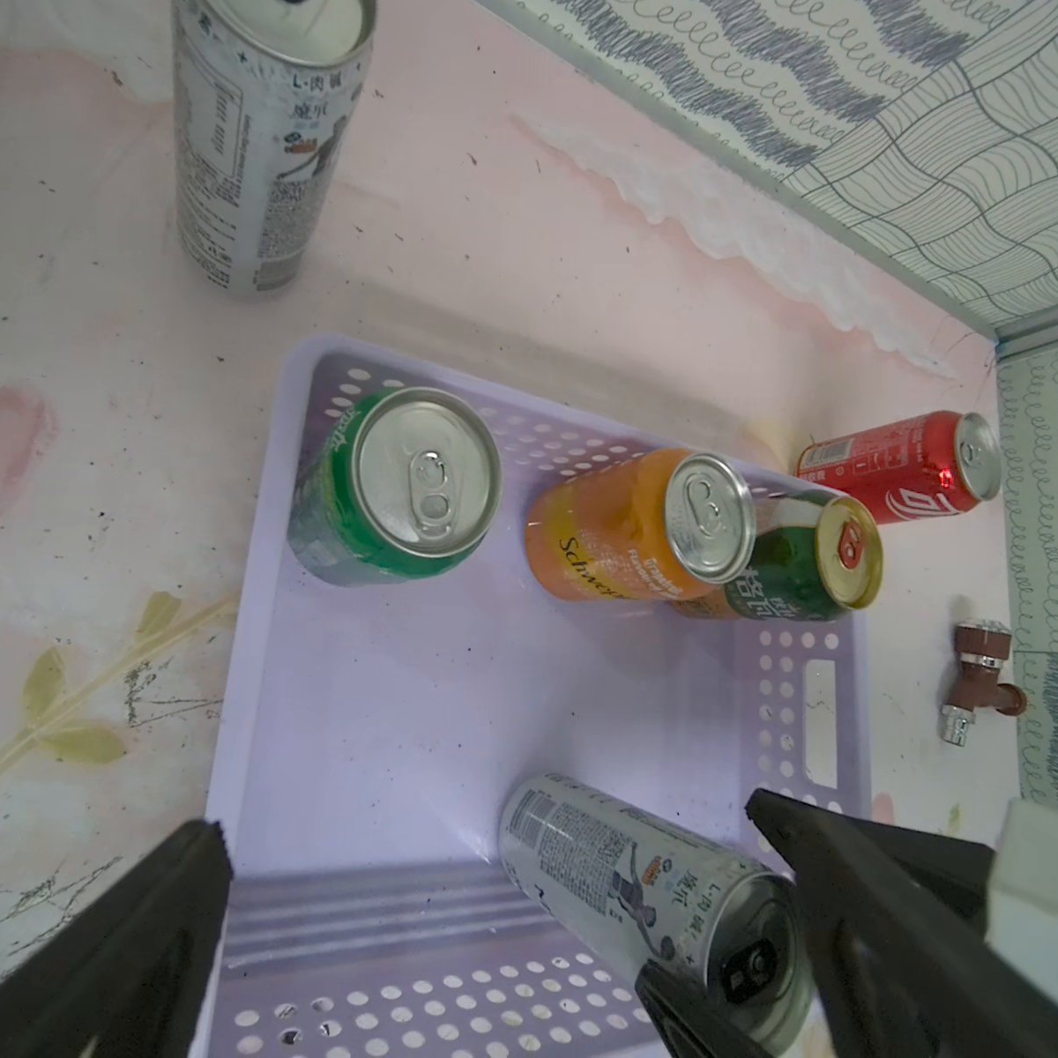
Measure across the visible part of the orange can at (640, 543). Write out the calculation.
Actual size ≈ 6.1 cm
Edge pixels: (639, 457), (641, 599)
Apparent size = √((641 − 639)² + (599 − 457)²) = 142 px
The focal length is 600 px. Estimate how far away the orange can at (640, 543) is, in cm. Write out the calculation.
Depth = focal length × actual size ÷ apparent size = 600 × 6.1 ÷ 142 = 25.8 cm
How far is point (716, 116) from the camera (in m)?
0.485
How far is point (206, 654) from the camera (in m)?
0.264
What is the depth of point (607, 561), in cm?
27.6
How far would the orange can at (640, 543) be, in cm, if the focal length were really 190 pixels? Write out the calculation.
Depth = focal length × actual size ÷ apparent size = 190 × 6.1 ÷ 142 = 8.2 cm
